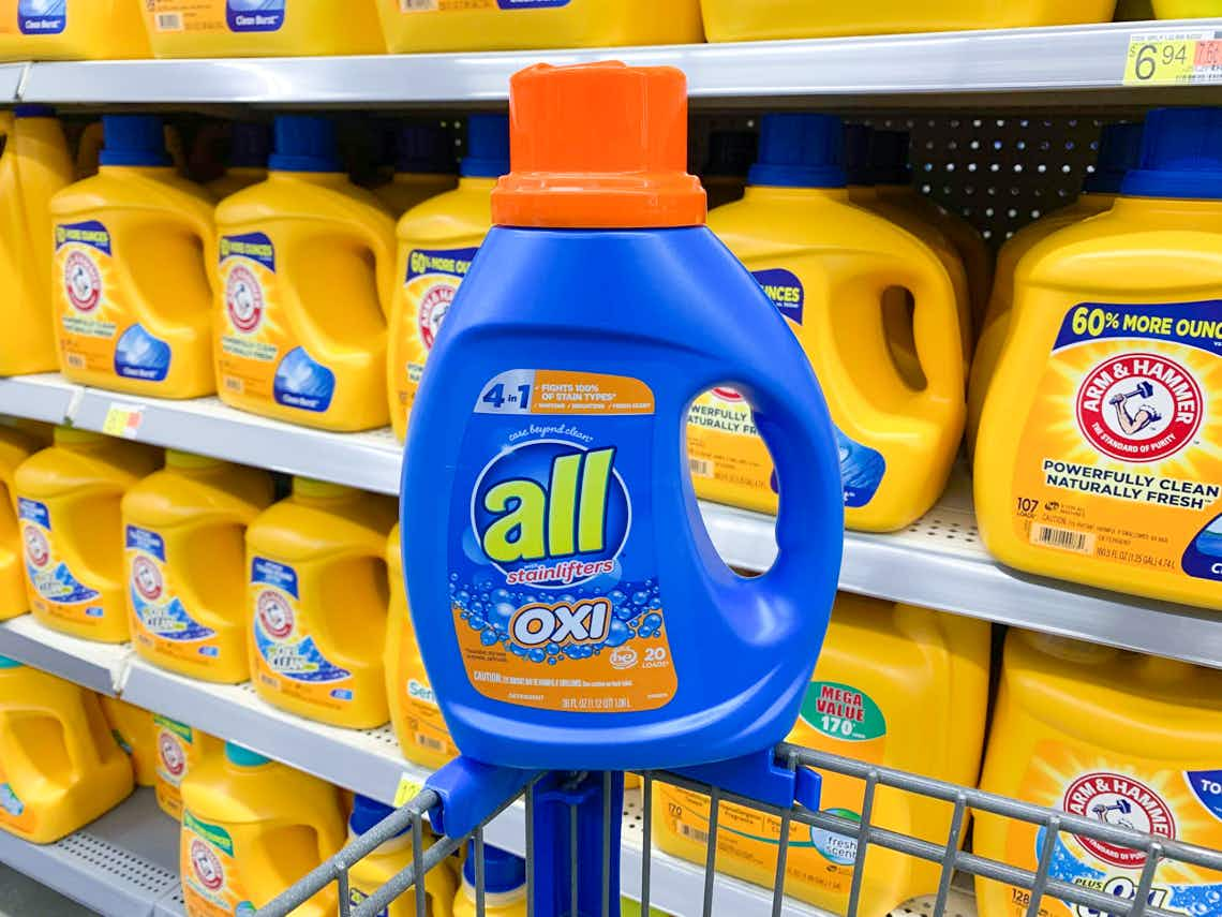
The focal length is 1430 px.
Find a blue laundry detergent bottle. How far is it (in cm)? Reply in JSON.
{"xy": [607, 463], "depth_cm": 52.9}
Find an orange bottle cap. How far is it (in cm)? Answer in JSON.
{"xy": [598, 149], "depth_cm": 51.3}
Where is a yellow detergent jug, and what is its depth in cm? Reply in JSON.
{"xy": [837, 334], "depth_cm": 83.8}
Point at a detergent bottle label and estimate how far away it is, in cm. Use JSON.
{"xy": [560, 546], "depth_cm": 53.6}
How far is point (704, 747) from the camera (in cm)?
55.4
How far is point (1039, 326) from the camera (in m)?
0.744
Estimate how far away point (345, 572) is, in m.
1.142
